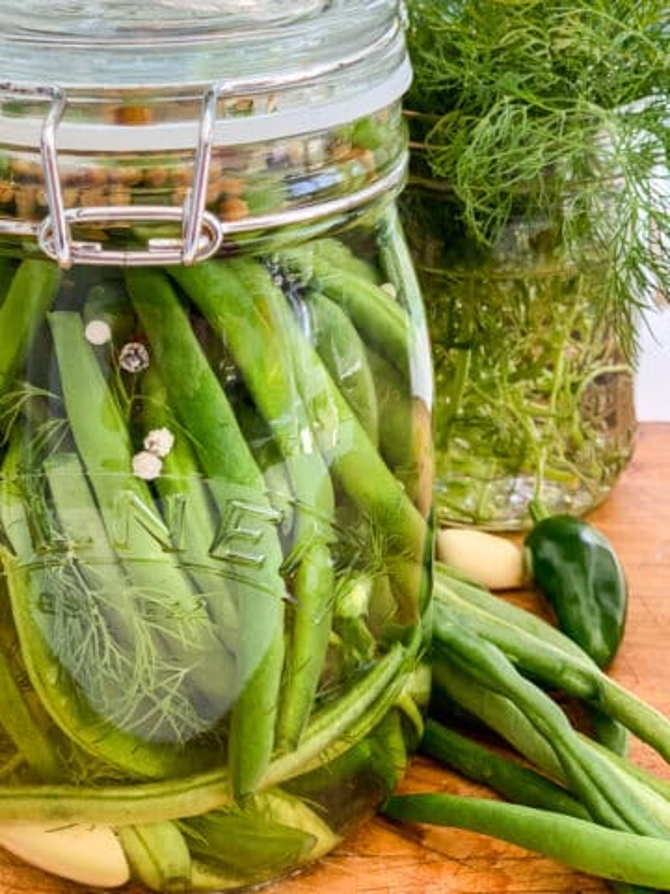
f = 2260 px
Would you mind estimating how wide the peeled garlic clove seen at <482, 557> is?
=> 1.4 cm, roughly.
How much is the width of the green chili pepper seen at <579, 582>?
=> Something like 2.2 cm.
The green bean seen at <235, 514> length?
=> That's around 11.3 cm.
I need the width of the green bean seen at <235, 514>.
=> About 1.1 cm, judging by the image.
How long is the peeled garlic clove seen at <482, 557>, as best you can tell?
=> It's about 2.6 cm long.
